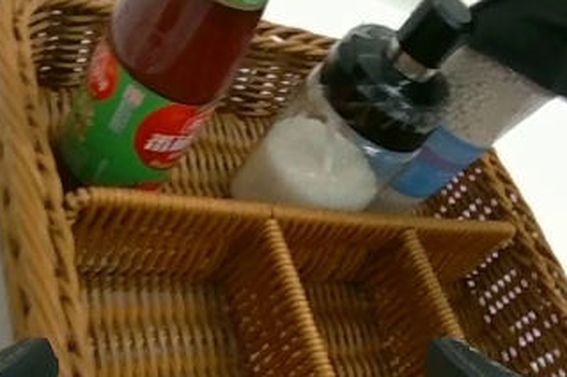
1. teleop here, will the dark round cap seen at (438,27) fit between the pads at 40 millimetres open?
yes
